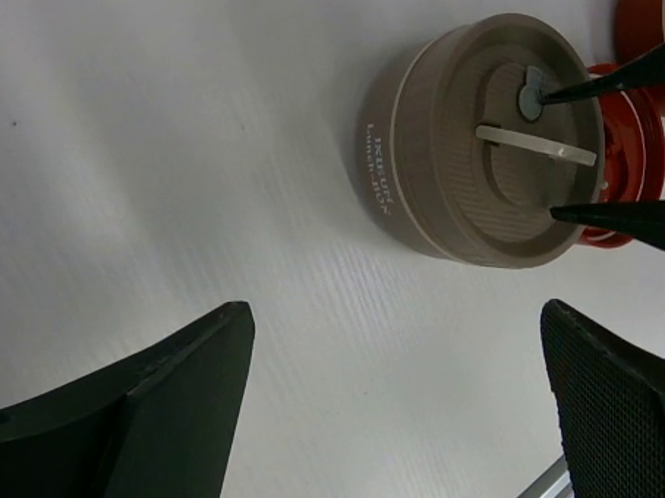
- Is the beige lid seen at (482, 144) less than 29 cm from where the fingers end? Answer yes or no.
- Yes.
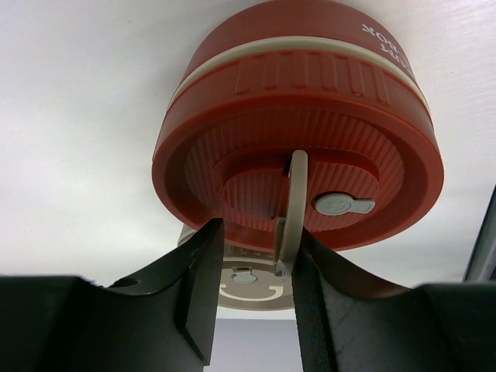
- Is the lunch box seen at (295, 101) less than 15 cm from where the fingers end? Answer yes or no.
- Yes.
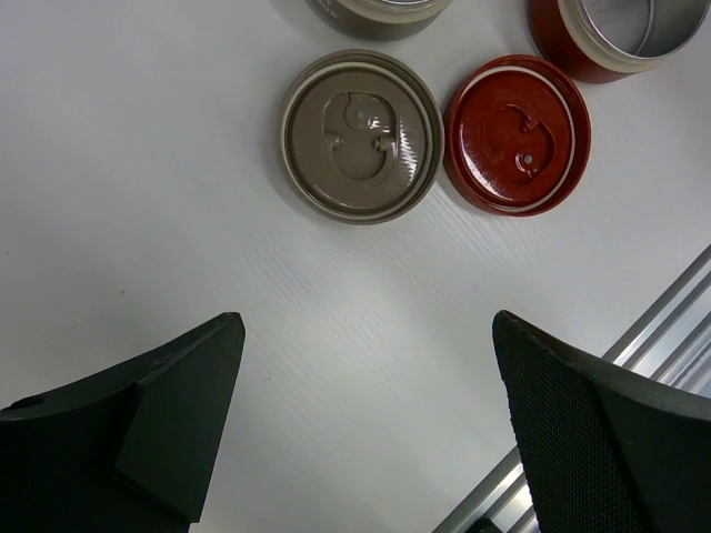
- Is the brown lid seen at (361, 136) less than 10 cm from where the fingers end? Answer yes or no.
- No.
